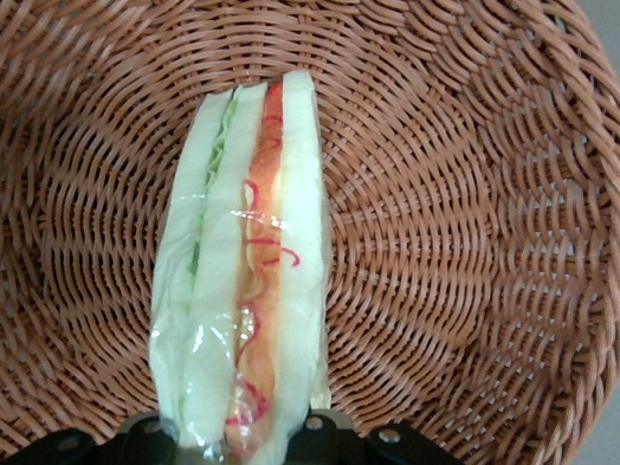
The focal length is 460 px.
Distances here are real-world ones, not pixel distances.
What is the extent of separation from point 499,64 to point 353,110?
6.2 centimetres

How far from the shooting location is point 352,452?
11.1 cm

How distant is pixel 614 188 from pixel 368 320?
0.11m

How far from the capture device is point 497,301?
218 mm

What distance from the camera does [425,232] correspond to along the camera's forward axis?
21.3 centimetres

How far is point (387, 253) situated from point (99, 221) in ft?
0.45

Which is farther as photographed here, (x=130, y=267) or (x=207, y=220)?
(x=130, y=267)

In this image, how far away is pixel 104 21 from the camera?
18.6 cm

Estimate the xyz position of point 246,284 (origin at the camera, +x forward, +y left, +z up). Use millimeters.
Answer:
(131, 18, -15)

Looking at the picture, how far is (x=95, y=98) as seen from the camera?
204mm

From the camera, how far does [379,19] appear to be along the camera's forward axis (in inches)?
7.65

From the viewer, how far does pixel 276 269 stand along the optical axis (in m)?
0.14

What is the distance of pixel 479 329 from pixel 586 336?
50 millimetres

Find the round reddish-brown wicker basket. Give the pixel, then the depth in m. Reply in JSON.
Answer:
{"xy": [475, 238], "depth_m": 0.213}

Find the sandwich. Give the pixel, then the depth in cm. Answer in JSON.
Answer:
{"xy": [245, 284], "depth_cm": 13.1}

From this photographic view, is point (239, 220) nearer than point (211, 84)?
Yes

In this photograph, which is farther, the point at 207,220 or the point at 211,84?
the point at 211,84

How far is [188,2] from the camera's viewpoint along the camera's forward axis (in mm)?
193

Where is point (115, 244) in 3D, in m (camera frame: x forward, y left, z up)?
(0.216, 0.092, -0.006)
